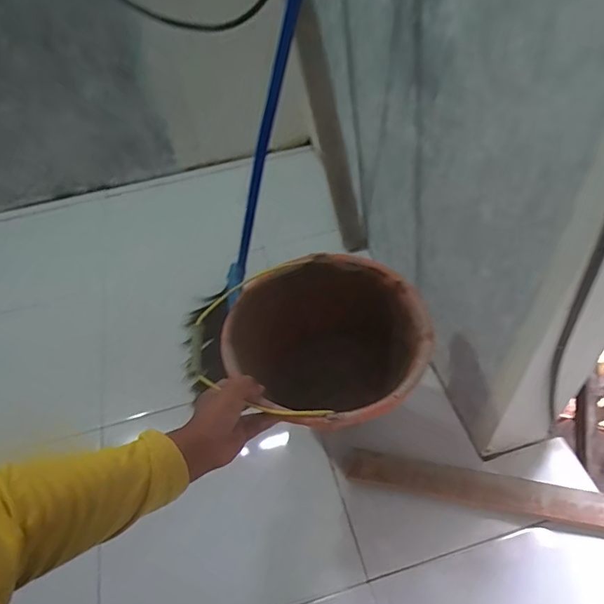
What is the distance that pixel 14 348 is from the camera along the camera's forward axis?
4.969 ft

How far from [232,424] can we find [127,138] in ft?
3.725

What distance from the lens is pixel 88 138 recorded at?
1.345 meters

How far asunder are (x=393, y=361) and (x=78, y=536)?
0.555 meters

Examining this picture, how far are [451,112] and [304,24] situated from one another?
40.9cm

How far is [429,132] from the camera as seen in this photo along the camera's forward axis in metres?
0.667

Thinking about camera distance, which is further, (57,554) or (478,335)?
(478,335)

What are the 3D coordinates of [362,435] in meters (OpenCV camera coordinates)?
(0.109, 0.240, 0.780)

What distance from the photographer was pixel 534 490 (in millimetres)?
671

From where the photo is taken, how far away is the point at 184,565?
630mm

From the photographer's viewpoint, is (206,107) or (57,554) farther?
(206,107)

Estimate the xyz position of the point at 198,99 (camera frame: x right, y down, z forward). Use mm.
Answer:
(-302, -593, 1426)

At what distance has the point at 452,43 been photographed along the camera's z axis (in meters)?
0.556

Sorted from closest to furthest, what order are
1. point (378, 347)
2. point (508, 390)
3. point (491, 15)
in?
point (491, 15) < point (508, 390) < point (378, 347)

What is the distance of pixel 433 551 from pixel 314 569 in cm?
18.7

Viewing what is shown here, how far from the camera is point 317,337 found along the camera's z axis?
30.31 inches

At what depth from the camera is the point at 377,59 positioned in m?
0.821

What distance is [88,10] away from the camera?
1.158 m

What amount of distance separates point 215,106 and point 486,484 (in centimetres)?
128.1

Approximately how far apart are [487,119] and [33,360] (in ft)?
5.191

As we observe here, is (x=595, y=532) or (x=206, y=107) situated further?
(x=206, y=107)

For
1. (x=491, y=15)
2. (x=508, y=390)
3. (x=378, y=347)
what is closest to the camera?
(x=491, y=15)

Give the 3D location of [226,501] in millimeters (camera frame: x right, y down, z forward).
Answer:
(-117, 312, 681)
